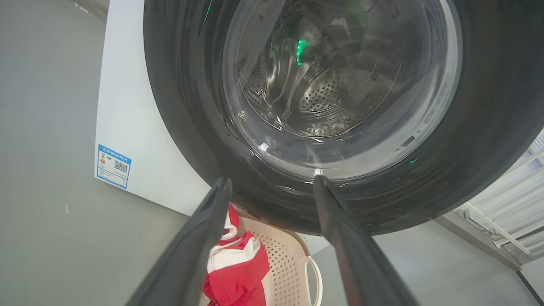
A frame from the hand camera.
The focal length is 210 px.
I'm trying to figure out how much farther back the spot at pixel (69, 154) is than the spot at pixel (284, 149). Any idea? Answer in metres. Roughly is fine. 0.09 m
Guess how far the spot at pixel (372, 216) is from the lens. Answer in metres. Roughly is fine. 0.34 m
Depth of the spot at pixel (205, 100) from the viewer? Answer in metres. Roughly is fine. 0.31 m
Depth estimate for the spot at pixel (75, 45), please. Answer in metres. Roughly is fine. 0.73 m
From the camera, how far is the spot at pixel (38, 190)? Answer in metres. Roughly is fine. 0.41 m
